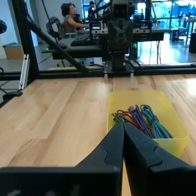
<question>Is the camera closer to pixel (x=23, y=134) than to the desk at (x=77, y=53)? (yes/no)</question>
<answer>yes</answer>
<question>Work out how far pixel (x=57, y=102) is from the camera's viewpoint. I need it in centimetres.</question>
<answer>54.9 centimetres</answer>
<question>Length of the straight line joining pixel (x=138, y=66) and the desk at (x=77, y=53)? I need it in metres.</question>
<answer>0.429 metres</answer>
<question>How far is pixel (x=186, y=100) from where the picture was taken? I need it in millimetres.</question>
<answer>498 millimetres</answer>
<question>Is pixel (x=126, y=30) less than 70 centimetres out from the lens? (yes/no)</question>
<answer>yes</answer>
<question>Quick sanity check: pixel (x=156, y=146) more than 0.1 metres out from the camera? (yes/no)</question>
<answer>no</answer>
